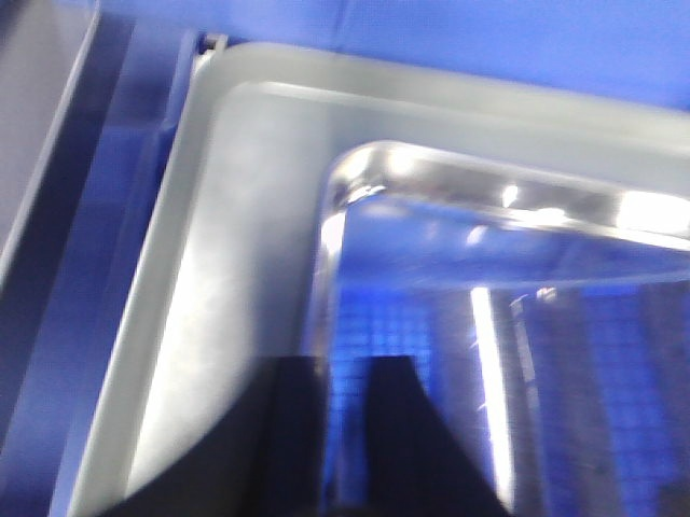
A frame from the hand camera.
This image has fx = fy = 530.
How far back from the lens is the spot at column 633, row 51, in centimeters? 24.8cm.
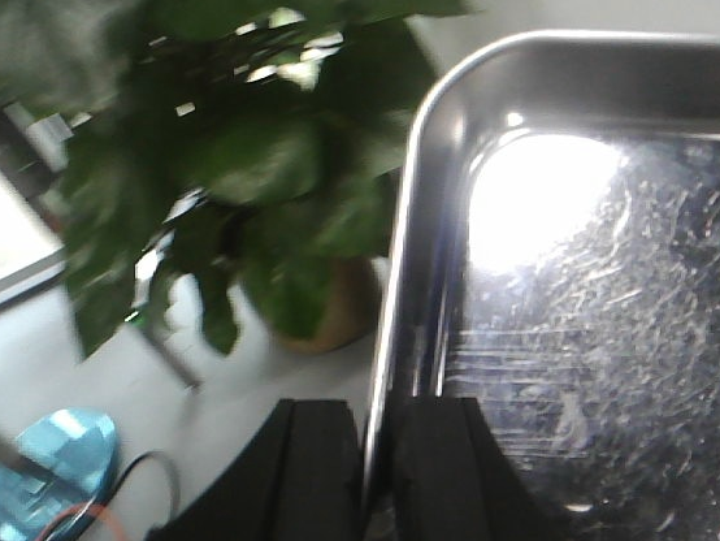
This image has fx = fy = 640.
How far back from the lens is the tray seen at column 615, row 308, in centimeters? 14.9cm.
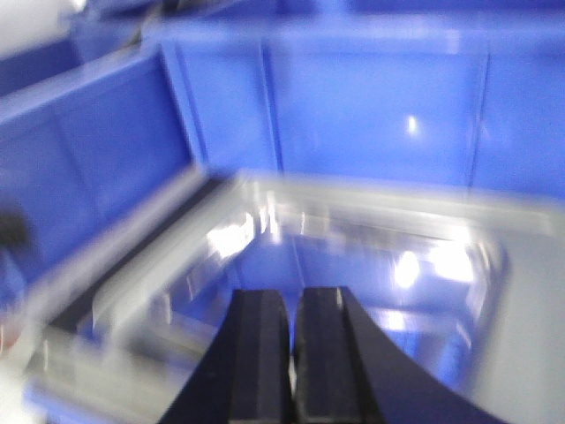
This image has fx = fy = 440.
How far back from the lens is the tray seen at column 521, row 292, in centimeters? 32.2cm.
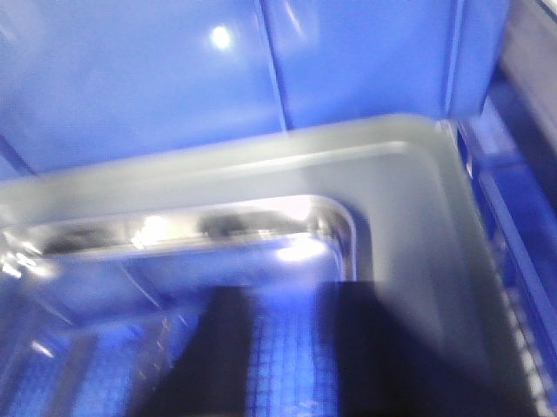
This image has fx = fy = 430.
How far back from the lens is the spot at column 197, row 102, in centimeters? 27.2cm.
